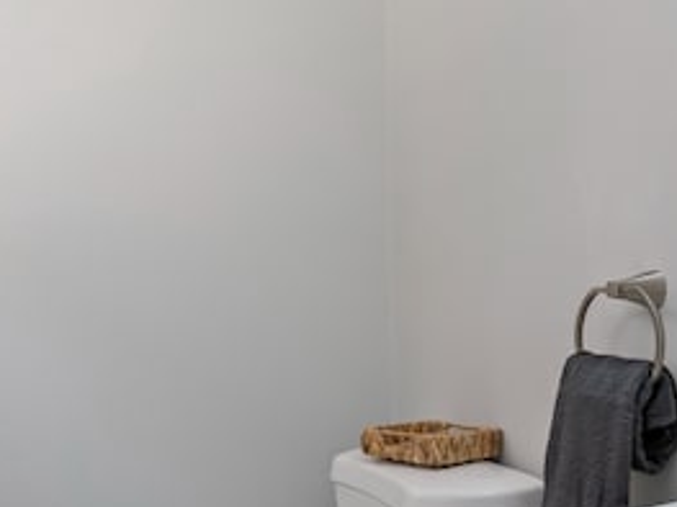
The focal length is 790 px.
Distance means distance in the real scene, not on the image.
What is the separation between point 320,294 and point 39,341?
1.76ft

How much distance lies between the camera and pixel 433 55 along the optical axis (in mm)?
1637

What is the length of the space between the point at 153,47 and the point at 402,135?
0.52 meters

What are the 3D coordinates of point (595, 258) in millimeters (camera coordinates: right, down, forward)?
(391, 8, 1149)

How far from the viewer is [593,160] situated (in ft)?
3.82

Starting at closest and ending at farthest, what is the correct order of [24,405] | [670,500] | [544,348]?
1. [670,500]
2. [544,348]
3. [24,405]

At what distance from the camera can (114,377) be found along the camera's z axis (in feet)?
5.03

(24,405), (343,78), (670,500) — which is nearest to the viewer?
(670,500)

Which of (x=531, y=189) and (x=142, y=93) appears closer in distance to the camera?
(x=531, y=189)

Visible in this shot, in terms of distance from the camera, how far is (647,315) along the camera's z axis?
41.3 inches

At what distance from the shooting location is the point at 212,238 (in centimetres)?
163

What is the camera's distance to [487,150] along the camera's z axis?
144 cm

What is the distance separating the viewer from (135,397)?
1542 mm

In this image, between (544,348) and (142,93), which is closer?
(544,348)

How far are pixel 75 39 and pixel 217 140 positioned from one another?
0.97 feet

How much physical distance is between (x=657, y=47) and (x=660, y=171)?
17 cm

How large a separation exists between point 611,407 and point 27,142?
1122mm

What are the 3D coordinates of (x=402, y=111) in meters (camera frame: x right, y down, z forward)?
(0.15, -0.30, 1.75)

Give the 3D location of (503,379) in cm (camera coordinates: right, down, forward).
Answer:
(30, 23, 136)

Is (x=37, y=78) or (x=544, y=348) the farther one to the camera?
(x=37, y=78)

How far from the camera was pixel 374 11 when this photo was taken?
5.96 ft

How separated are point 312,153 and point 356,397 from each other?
1.75 ft

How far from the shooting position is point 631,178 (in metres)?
1.09
